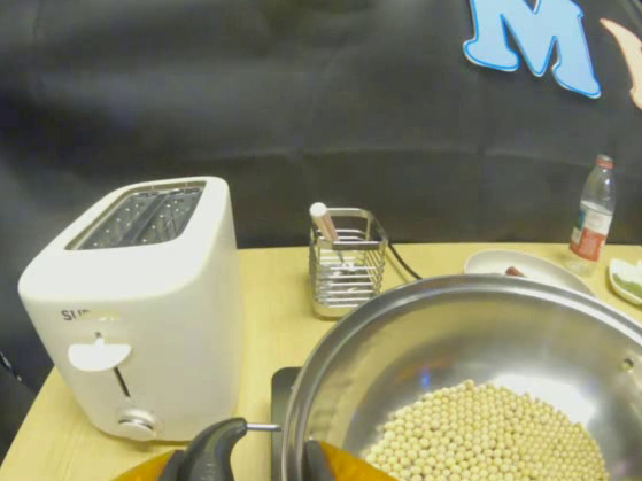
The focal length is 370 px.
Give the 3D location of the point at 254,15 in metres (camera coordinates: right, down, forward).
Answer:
(-0.067, -0.363, 0.420)

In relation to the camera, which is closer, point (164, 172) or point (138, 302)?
point (138, 302)

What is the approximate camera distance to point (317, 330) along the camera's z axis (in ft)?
1.335

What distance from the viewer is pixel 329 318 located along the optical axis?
1.416ft

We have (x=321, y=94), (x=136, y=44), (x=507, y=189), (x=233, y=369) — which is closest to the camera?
(x=233, y=369)

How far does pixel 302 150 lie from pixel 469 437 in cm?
46.0

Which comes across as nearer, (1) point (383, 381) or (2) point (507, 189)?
(1) point (383, 381)

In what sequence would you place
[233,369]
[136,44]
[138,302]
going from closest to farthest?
[138,302]
[233,369]
[136,44]

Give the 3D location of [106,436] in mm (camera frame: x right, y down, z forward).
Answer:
(-177, 189, 231)

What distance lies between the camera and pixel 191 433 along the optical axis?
0.232 m

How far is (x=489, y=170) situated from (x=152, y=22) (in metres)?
0.594

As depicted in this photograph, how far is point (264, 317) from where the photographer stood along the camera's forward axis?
423mm

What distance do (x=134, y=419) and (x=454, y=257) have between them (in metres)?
0.540

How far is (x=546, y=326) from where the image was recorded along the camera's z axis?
25.3 centimetres

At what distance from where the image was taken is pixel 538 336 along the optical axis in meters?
0.253

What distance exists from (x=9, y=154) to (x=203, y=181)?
34.7cm

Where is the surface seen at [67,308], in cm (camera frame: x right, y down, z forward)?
(-13.7, 3.9, 16.2)

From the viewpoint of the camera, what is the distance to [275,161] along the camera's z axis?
0.526 m

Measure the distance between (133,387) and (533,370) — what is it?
0.303m

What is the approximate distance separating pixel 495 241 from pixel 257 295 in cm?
48.4

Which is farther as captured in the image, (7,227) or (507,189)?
(507,189)

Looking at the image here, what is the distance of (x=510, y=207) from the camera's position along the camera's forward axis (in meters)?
0.646

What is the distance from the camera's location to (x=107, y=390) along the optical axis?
0.192 meters
